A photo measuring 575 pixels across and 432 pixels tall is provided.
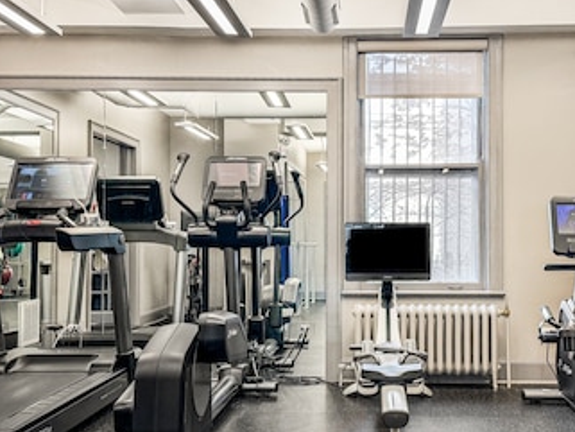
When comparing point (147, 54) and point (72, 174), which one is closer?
point (72, 174)

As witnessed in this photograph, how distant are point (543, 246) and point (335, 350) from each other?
2129mm

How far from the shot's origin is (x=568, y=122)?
18.4 ft

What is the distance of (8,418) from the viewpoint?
13.2 feet

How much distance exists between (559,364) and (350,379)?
2.12 m

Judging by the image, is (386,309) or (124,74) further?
(124,74)

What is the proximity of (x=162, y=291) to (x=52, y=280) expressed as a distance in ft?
3.33

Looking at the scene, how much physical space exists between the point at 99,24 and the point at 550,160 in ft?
13.8

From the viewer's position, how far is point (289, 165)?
241 inches

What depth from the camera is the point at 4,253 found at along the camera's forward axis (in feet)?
20.5

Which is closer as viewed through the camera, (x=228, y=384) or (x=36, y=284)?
(x=228, y=384)

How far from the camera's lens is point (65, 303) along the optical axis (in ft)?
20.9

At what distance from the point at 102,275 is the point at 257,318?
171 centimetres

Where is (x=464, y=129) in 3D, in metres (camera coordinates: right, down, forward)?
(1.69, -0.81, 5.90)

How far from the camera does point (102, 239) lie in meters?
4.57

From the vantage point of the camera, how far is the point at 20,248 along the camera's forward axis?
20.5ft

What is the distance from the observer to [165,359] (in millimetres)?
3610

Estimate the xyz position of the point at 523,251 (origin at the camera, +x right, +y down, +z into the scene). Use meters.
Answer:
(2.17, 0.33, 5.64)

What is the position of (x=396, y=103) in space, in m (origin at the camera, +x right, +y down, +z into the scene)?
(1.04, -1.06, 5.94)

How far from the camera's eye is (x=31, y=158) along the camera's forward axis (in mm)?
5187

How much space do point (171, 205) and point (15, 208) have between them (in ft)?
5.84
